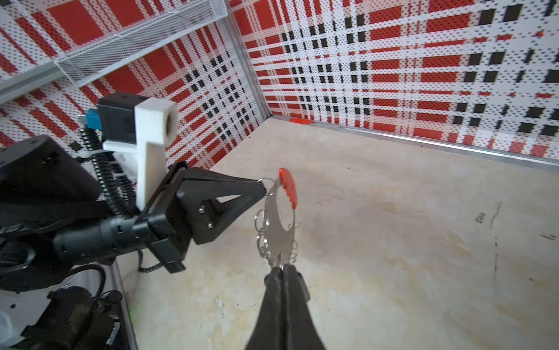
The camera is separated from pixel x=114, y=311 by four hundred nineteen millimetres.
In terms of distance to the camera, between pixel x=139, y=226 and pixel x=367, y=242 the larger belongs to pixel x=367, y=242.
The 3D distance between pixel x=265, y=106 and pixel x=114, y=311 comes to eight hundred four millimetres.
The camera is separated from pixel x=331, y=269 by three hundred sixty-six millimetres.
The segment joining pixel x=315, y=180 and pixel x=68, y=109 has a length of six hundred sixty-nine millimetres.
